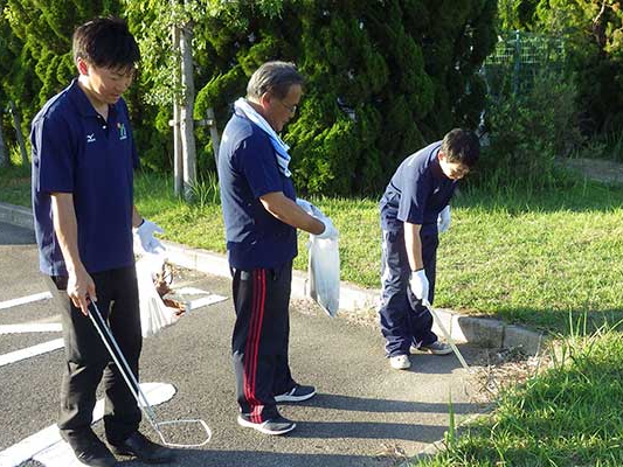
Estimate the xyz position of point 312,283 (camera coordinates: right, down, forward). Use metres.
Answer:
(0.01, 0.26, 4.01)

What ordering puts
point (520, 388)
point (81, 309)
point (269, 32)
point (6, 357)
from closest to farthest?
1. point (81, 309)
2. point (520, 388)
3. point (6, 357)
4. point (269, 32)

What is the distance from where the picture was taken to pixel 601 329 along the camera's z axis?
425 centimetres

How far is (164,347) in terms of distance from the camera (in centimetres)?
489

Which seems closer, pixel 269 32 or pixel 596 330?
pixel 596 330

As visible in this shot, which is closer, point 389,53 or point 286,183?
point 286,183

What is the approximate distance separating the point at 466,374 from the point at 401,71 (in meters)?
4.63

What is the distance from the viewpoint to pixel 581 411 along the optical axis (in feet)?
11.0

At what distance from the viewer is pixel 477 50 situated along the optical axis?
8899 millimetres

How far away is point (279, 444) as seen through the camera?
360cm

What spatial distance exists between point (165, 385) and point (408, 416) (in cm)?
137

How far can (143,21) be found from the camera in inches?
333

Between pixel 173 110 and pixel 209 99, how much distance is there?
0.68 meters

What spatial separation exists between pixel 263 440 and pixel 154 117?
6.60m

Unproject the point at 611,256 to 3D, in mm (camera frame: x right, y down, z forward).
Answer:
(2272, 173, 5683)

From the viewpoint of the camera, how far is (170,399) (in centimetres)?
412

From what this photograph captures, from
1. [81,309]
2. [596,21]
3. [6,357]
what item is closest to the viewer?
[81,309]

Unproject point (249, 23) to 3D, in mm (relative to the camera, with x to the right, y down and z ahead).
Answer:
(-652, -2223, 8225)

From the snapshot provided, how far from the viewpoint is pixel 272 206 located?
337 cm

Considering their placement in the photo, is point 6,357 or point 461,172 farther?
point 6,357

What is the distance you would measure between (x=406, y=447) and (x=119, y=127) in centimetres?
190

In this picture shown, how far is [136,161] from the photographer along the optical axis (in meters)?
3.53

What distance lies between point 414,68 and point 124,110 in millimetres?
5310
